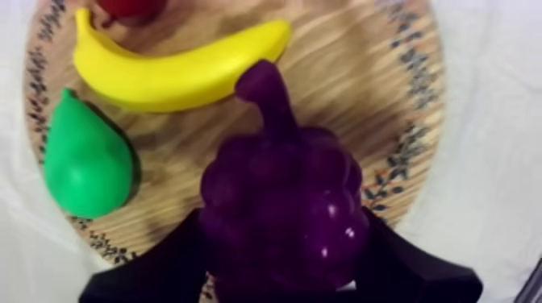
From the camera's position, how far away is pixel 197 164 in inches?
8.50

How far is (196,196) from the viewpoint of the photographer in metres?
0.221

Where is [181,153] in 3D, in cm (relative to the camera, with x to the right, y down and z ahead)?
(-6.3, 0.0, 21.5)

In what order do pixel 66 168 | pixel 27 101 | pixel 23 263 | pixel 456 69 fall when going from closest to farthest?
1. pixel 66 168
2. pixel 456 69
3. pixel 27 101
4. pixel 23 263

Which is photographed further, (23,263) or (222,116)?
(23,263)

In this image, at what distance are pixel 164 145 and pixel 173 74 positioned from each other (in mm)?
67

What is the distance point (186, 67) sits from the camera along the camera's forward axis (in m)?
0.163

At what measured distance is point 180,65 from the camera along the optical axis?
164mm

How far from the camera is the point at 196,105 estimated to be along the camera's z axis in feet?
0.593

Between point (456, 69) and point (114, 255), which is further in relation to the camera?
point (114, 255)

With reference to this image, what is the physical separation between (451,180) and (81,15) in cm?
29.9

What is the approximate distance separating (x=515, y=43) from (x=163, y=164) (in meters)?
0.284

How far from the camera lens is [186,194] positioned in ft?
0.727

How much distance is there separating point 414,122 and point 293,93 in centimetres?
8.1

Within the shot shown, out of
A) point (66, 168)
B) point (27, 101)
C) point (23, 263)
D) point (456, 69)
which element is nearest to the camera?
point (66, 168)

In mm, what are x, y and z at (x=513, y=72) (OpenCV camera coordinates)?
(184, -62, 178)

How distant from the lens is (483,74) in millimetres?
182

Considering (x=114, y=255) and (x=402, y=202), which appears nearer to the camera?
(x=402, y=202)

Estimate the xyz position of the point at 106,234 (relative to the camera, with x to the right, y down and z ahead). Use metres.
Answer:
(-0.139, 0.068, 0.230)

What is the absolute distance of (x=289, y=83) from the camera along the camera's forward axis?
197mm

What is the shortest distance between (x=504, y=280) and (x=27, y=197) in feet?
1.568

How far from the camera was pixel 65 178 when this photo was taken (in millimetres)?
162

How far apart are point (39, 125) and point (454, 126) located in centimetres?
32.7
